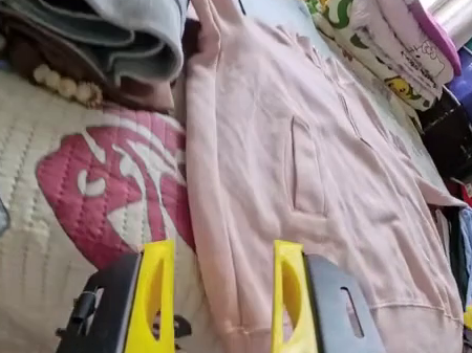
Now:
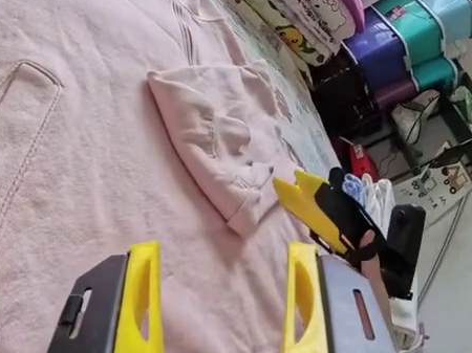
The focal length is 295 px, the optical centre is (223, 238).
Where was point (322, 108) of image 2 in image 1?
[433, 150]
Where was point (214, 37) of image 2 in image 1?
[353, 98]
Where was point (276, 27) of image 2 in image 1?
[385, 79]
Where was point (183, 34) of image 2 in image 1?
[339, 98]
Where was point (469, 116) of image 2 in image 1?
out of view
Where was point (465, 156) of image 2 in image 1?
out of view
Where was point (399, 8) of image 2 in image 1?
out of view
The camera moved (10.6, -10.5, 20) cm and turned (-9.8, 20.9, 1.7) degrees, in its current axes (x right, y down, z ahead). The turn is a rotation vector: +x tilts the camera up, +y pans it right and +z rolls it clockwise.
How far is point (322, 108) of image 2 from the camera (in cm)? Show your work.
Same point in image 1: (433, 150)
Lens distortion: too large to triangulate
Depth by eye ≈ 206.2 cm
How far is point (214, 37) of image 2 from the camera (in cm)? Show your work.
Same point in image 1: (353, 98)
Lens distortion: too large to triangulate
Depth by eye ≈ 56.5 cm
